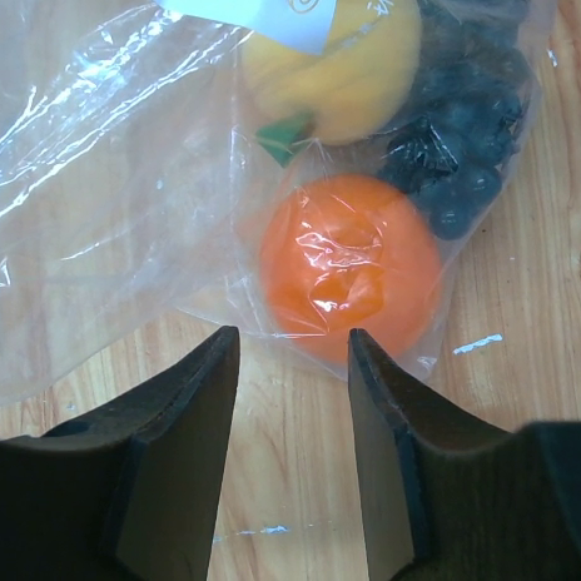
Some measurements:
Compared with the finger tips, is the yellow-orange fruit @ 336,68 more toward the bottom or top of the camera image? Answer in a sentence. The yellow-orange fruit @ 336,68 is nearer the top of the camera image than the finger tips.
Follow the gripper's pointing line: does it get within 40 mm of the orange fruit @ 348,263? yep
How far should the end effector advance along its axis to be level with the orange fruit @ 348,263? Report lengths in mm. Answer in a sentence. Measured along the approach axis, the fingertips are short of the orange fruit @ 348,263 by 49 mm.
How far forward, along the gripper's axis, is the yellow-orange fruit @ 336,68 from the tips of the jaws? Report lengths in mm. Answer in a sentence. Along the tool axis, the yellow-orange fruit @ 336,68 sits beyond the tool tip by 109 mm.
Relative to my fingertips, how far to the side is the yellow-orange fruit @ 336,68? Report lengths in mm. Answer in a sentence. Centering the tool tip on the yellow-orange fruit @ 336,68 calls for a sideways translation of 16 mm to the right.
